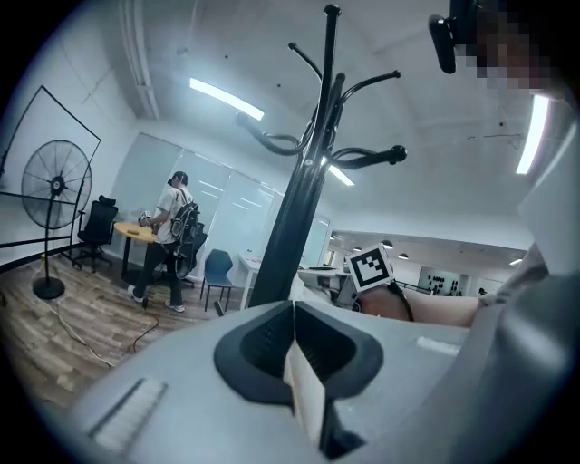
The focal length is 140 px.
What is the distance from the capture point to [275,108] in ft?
6.605

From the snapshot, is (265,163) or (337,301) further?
(265,163)

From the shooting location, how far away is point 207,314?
1.500 m

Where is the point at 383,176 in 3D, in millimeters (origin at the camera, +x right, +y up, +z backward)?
(2266, 1450, -2874)

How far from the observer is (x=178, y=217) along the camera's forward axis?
1.197 metres

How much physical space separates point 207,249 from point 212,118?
2.741 m

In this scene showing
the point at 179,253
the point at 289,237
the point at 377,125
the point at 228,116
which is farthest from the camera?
the point at 228,116

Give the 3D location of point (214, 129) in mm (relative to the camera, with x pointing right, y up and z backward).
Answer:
(-1620, 2191, -2188)

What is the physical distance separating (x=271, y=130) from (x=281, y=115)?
44.4 cm

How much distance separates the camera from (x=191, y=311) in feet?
4.618

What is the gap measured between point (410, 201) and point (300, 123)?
292.2 cm

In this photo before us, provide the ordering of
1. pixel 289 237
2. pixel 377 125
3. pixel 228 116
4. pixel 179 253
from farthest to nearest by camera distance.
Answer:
1. pixel 228 116
2. pixel 377 125
3. pixel 179 253
4. pixel 289 237

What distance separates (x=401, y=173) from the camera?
2.500m

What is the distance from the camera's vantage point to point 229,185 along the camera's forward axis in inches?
101.51

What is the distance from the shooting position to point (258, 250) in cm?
302.8

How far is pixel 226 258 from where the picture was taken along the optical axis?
2.071 meters

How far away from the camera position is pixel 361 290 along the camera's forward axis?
8.03 inches

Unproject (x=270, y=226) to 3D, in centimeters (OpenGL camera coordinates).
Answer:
(-51.0, 19.5, -314.2)

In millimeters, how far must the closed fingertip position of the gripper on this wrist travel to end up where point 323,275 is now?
168

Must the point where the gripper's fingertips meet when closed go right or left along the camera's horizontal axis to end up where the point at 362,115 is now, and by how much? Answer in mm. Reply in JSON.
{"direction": "right", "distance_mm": 1203}

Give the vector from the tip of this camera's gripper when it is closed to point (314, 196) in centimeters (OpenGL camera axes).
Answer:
(2.3, 10.9, -8.2)

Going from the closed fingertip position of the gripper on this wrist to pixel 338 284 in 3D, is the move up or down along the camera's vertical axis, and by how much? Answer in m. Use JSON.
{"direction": "down", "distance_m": 0.043}

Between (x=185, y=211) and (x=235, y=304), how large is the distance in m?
1.637

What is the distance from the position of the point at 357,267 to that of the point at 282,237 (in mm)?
142

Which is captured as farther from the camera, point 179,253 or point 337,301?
point 179,253

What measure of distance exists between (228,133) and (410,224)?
4.415 m

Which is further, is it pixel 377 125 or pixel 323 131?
pixel 377 125
